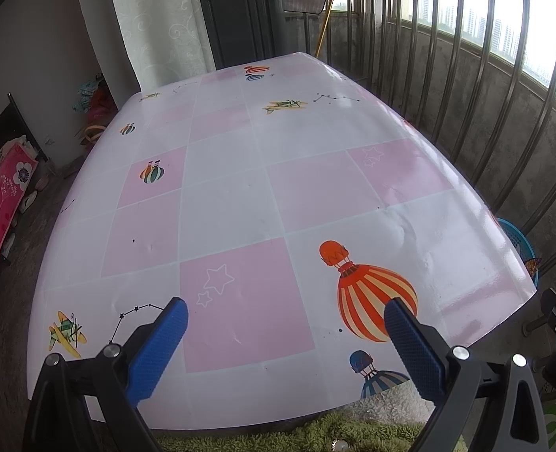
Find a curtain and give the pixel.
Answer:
(156, 20)

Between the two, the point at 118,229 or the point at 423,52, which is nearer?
the point at 118,229

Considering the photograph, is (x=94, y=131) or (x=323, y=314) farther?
(x=94, y=131)

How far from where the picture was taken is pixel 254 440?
0.12 m

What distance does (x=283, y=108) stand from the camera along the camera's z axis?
14.30 inches

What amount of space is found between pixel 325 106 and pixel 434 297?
31.9cm

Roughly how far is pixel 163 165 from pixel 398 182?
11.82 inches

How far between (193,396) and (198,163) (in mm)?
259

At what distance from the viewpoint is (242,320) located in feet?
0.55

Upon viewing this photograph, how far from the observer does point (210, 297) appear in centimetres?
18.2

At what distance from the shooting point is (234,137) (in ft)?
1.06

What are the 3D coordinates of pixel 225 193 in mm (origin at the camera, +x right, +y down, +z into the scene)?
(-55, -34, 253)

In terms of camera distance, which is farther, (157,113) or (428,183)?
(157,113)

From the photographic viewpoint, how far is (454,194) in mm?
219

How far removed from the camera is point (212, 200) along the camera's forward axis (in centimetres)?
25.0

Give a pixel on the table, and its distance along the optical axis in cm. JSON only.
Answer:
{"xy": [243, 189], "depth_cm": 25.4}

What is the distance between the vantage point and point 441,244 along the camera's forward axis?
0.610 feet

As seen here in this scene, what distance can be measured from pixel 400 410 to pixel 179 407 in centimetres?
16.6

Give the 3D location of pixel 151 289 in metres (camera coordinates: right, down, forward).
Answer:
(-0.112, 0.055, 0.190)
